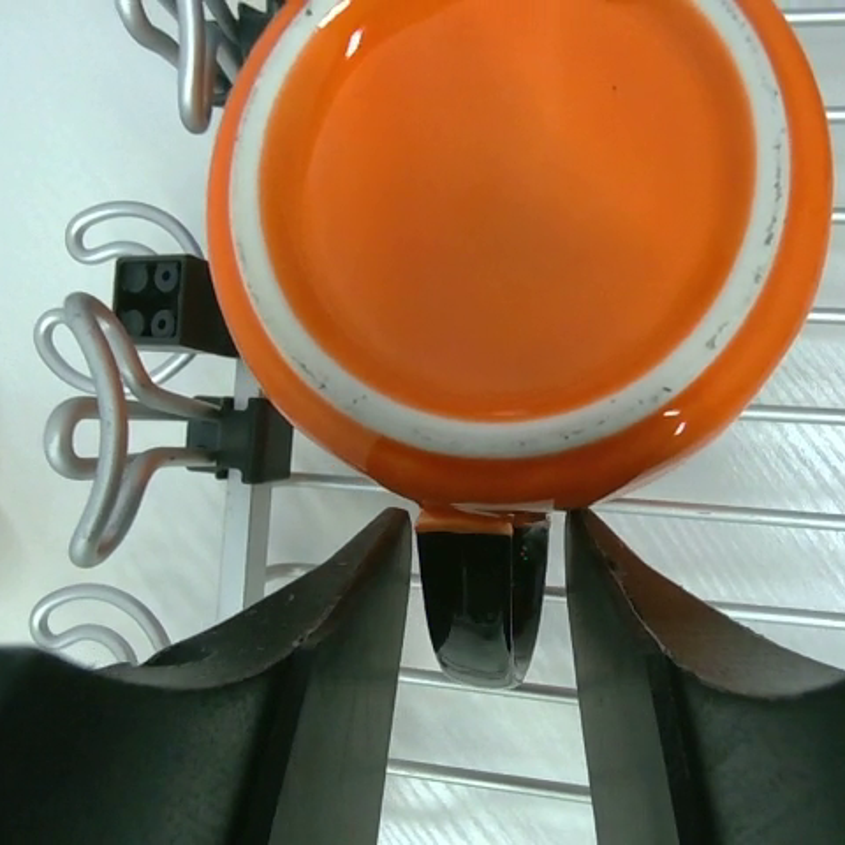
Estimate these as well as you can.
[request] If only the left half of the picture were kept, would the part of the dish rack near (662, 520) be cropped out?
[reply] yes
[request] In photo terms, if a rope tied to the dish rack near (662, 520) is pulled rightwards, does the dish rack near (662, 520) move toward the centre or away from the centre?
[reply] away from the centre
